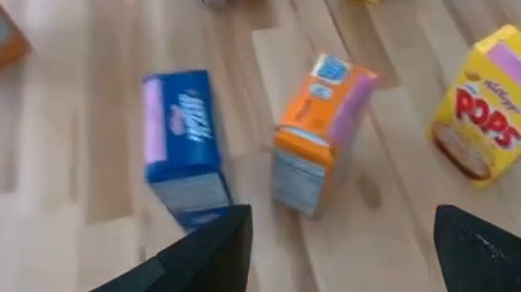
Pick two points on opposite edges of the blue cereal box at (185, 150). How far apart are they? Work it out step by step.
True size ≈ 4.2 cm
Endpoints: (144, 157), (220, 145)
Size in the image = sqrt((220 - 144)^2 + (157 - 145)^2) = 77 px
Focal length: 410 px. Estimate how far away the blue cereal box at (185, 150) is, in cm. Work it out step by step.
Depth = focal length * true size / size in the image = 410 * 4.2 / 77 = 22.4 cm
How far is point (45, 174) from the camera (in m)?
0.351
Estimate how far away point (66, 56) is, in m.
0.411
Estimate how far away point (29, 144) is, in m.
0.364
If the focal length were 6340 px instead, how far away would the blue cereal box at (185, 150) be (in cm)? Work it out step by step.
Depth = focal length * true size / size in the image = 6340 * 4.2 / 77 = 345.8 cm
